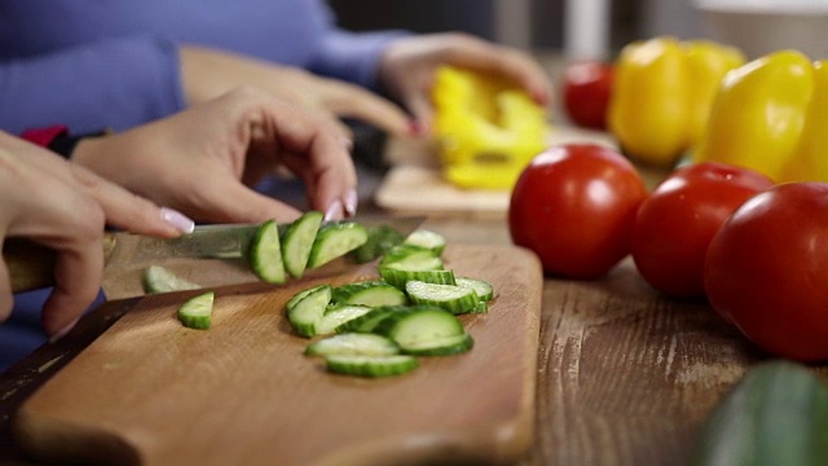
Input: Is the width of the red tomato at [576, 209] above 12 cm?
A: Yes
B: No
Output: B
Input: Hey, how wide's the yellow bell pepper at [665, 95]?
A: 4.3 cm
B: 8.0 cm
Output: B
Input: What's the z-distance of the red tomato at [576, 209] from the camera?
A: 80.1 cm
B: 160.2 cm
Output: A
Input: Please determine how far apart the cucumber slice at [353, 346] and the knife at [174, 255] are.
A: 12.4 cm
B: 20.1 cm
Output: A
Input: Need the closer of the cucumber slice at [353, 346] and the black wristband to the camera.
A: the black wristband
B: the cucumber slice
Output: B
